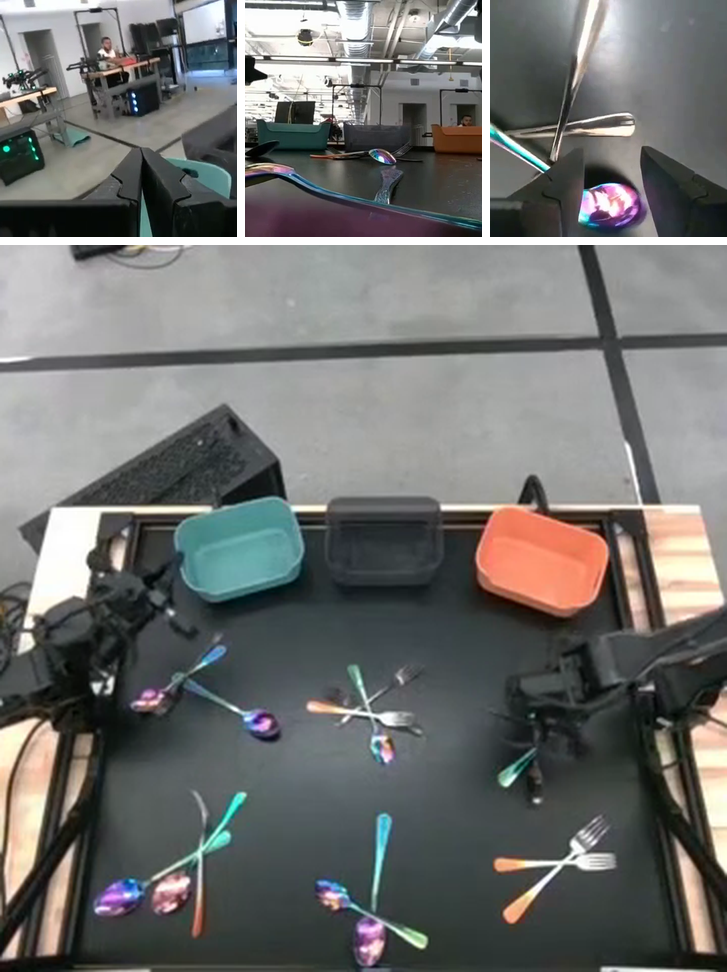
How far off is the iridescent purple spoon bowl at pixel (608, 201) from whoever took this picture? 15.4 cm
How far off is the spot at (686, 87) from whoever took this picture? 15.1 cm
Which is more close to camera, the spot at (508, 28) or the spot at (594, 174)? the spot at (508, 28)
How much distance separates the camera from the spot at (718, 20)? 14.4 cm
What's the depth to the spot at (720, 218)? 5.0 cm
